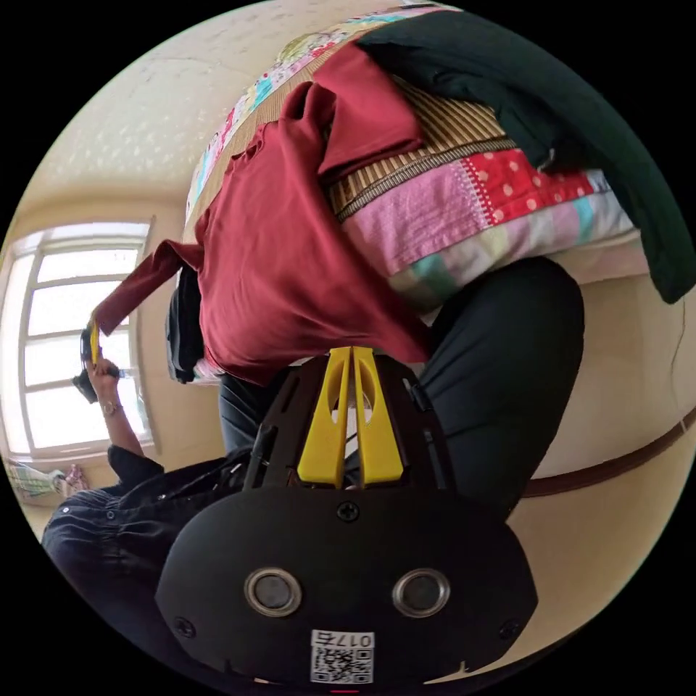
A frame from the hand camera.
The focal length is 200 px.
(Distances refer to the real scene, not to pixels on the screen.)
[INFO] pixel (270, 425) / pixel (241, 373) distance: 47.1 cm
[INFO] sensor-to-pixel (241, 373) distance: 47.6 cm
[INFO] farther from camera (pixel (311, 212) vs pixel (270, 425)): pixel (311, 212)
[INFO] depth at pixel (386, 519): 4.2 cm
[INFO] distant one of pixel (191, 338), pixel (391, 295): pixel (191, 338)
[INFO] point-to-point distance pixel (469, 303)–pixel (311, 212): 19.8 cm
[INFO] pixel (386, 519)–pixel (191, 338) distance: 69.3 cm
